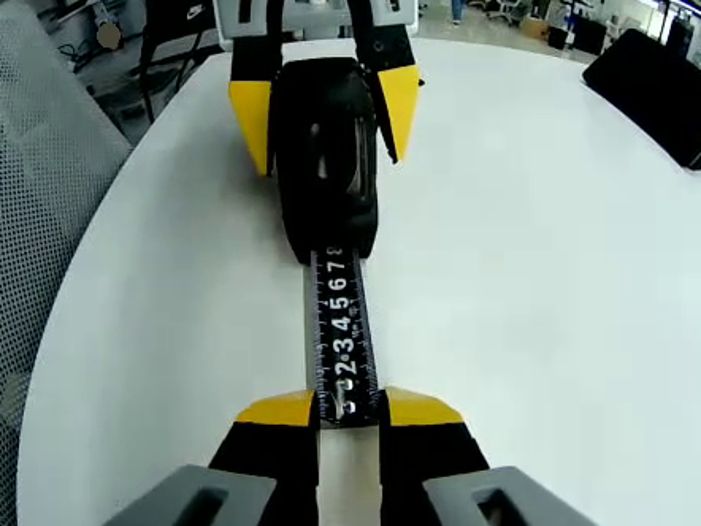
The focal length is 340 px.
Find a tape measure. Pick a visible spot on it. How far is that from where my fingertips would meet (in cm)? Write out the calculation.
Where the fingertips would meet: at (349, 387), depth ~ 12.5 cm
Tape measure: at (343, 343), depth ~ 12.8 cm
Ahead = object depth - fingertip depth = 12.8 - 12.5 = 0.3 cm
Right of the fingertips ~ -0.2 cm
Down from the fingertips ~ -1.8 cm
Straight-line distance = sqrt(ahead**2 + right**2 + down**2) = sqrt(0.3**2 + (-0.2)**2 + (-1.8)**2) = 1.8 cm
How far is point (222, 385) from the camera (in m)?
0.13
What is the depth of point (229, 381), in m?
0.13
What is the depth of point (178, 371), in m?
0.13
